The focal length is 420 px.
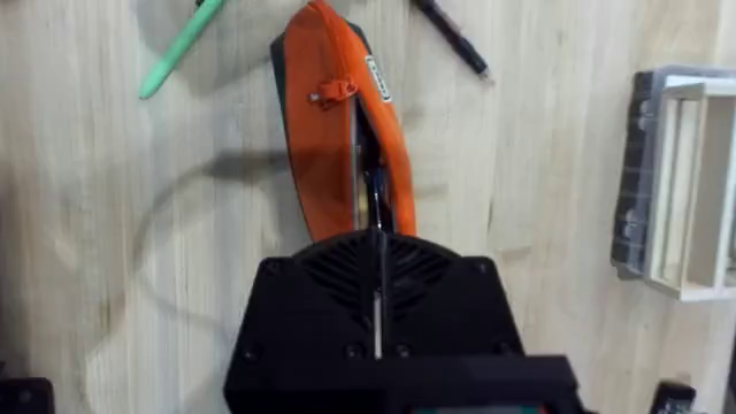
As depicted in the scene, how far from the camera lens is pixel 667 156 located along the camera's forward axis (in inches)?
14.83

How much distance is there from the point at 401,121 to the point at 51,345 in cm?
35.0

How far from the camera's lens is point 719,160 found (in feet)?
1.175

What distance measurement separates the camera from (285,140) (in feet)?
1.167

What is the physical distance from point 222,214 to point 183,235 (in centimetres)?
3.6

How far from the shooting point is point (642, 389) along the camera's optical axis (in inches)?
18.68

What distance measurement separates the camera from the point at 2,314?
0.338 m

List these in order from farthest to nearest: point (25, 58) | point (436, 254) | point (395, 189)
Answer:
point (25, 58) > point (395, 189) > point (436, 254)

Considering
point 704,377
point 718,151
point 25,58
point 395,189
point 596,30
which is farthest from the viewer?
point 704,377

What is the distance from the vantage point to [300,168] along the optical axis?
0.323 m

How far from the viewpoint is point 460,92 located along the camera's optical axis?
0.379 m

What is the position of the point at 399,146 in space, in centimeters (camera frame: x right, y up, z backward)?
(1.7, 3.5, -27.4)

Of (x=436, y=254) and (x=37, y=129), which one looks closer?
(x=436, y=254)

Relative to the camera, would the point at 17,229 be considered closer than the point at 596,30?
Yes

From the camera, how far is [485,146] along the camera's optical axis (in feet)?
1.284

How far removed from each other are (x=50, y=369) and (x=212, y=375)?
0.425 ft

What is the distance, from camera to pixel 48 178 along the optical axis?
1.077 ft

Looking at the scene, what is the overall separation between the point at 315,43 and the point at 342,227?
4.98 inches

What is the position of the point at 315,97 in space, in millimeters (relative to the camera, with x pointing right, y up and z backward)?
(-40, 72, -290)

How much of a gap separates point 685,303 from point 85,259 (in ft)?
1.964

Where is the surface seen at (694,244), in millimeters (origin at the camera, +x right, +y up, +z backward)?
(290, -39, -380)

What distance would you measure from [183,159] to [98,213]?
8.0 centimetres

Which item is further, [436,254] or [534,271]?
[534,271]
